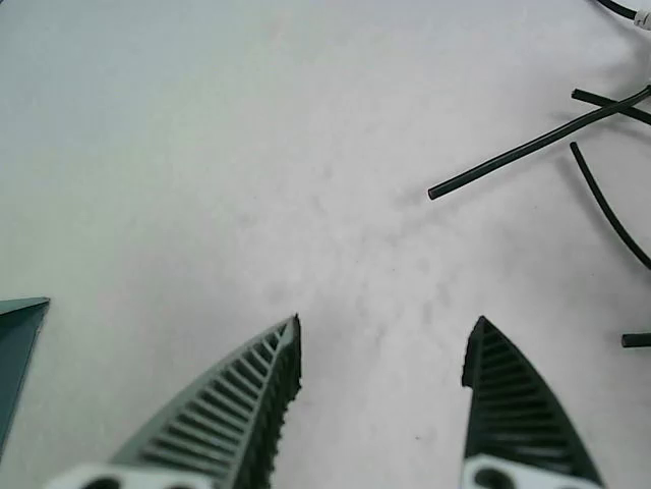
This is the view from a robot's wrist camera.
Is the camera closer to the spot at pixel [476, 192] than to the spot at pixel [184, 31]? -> yep
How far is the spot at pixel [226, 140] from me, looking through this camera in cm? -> 23.9
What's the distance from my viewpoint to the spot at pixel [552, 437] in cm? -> 8.2
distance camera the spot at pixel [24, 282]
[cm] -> 21.9
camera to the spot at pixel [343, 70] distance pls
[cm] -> 24.7
